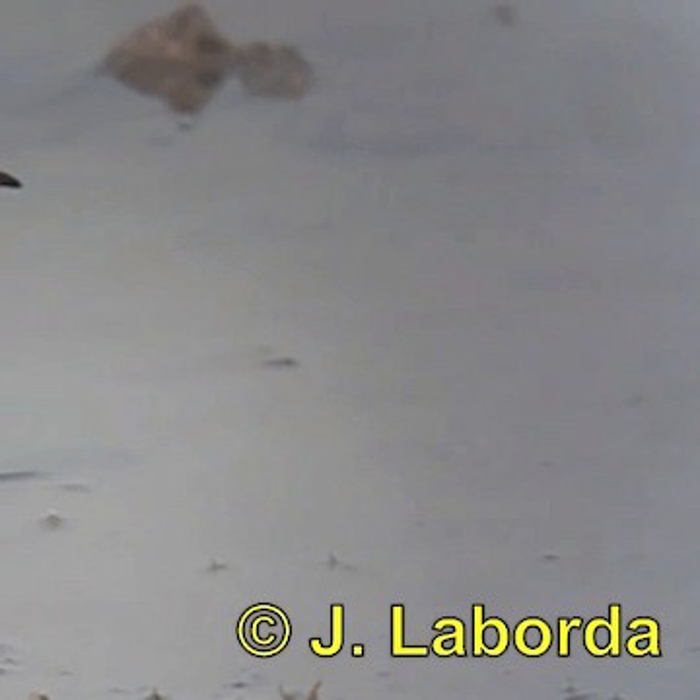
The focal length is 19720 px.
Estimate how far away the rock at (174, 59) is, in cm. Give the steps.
Edges: (114, 44), (211, 99)
Physical span ~ 2.9 cm
Apparent span = sqrt((211 - 114)**2 + (99 - 44)**2) = 112 px
Distance from the camera = focal length * physical span / apparent span = 19720 * 2.9 / 112 = 510.6 cm
